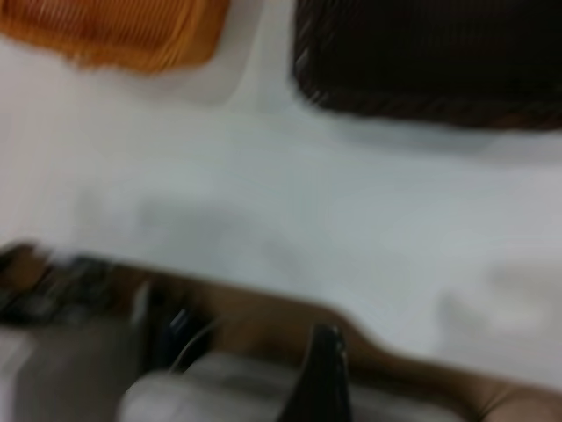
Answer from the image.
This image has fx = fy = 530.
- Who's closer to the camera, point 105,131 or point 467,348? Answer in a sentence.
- That would be point 467,348.
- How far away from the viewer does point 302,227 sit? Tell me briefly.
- 0.437 m.
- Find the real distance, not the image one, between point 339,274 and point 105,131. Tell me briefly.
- Just about 0.262 m.
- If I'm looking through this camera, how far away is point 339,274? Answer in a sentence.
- Its depth is about 0.423 m.
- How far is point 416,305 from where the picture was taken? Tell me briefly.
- 0.401 m from the camera.
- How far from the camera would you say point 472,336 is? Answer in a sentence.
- The depth is 0.388 m.
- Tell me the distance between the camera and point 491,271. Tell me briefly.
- Maybe 0.386 m.
